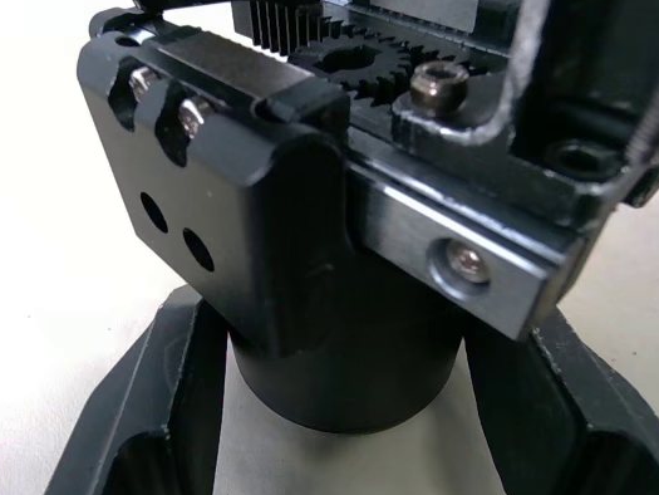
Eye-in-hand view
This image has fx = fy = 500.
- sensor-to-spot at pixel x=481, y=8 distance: 6.6 cm
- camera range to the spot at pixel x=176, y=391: 6.1 cm
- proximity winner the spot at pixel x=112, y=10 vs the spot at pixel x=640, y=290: the spot at pixel x=112, y=10
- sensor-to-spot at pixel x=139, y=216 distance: 6.6 cm
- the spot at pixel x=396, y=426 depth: 9.2 cm
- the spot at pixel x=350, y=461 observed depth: 8.9 cm
